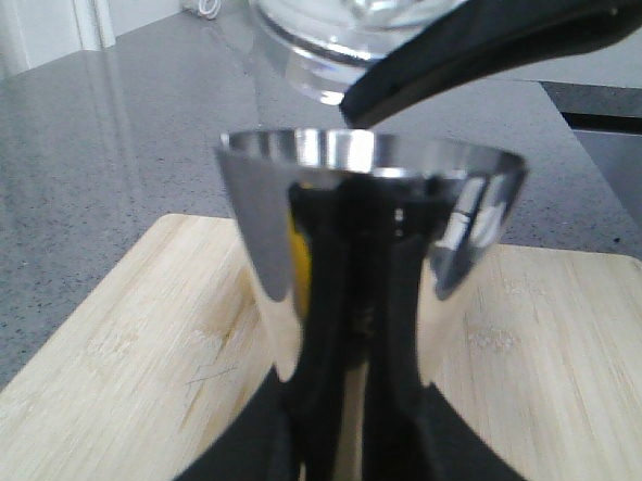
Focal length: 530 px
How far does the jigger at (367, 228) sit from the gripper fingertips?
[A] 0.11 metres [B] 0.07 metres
[B] 0.07 metres
